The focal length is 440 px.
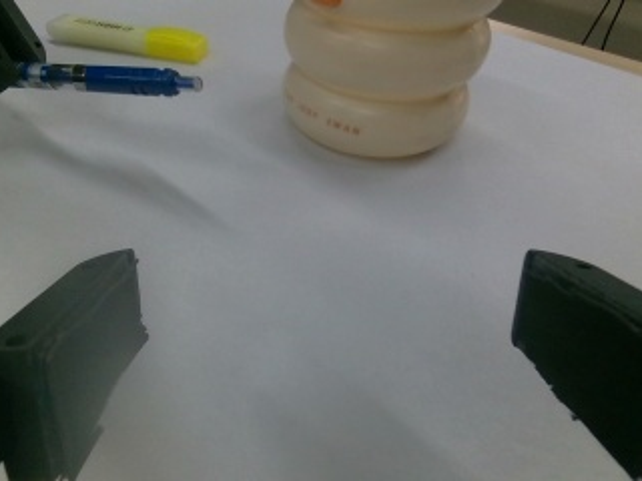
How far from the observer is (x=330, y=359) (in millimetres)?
145

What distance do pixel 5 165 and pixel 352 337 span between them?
0.190 meters

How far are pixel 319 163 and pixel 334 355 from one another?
4.35 inches

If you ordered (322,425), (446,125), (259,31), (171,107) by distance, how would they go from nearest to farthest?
(322,425)
(446,125)
(171,107)
(259,31)

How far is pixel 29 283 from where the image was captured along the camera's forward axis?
15.5cm

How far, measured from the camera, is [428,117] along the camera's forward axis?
21.5 centimetres

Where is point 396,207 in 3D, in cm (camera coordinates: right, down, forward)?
(3.4, -1.5, 20.5)

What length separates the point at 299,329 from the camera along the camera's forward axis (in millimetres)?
152

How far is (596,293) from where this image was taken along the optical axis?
0.259 feet

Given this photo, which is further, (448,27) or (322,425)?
(448,27)

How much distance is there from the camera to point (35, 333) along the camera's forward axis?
0.195ft

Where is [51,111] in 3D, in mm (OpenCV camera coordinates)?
(-158, -76, 243)

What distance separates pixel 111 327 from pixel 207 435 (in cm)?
6.1

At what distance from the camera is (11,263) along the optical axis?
161mm

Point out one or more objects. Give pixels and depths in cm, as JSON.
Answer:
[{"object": "pale cap", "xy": [388, 113], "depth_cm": 20.8}]

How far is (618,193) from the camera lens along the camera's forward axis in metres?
0.226

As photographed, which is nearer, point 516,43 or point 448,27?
point 448,27

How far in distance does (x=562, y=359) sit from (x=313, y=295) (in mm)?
91
